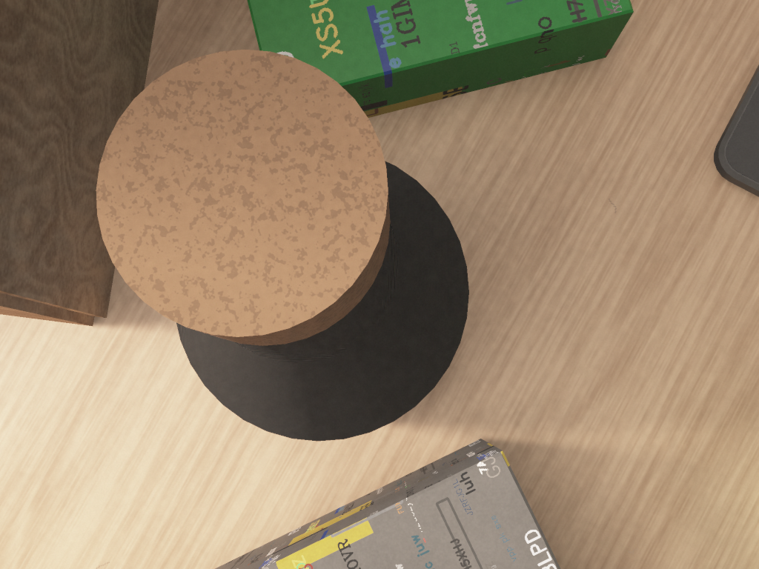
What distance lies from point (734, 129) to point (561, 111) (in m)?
0.060

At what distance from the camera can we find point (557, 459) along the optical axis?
317mm

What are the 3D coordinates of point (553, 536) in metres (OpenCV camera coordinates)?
(0.059, 0.086, 0.314)

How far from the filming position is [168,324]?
32.6cm

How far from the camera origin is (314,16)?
0.294 meters

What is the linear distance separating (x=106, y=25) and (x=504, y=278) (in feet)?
0.513

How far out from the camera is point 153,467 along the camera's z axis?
320 millimetres

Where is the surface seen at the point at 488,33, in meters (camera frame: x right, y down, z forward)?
(0.034, -0.080, 0.292)

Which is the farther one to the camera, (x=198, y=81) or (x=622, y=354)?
(x=622, y=354)

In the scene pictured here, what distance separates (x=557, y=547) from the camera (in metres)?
0.314

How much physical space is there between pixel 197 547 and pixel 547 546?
13.0 centimetres

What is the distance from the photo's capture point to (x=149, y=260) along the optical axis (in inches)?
3.69

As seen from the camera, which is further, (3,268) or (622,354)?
(622,354)

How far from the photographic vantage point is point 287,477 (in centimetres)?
31.8

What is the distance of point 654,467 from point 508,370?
2.34 inches

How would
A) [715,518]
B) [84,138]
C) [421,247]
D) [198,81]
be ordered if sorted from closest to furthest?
[198,81], [421,247], [84,138], [715,518]

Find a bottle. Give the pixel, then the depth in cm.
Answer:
(282, 245), 9.4 cm

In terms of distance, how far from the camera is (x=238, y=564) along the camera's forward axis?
0.288m
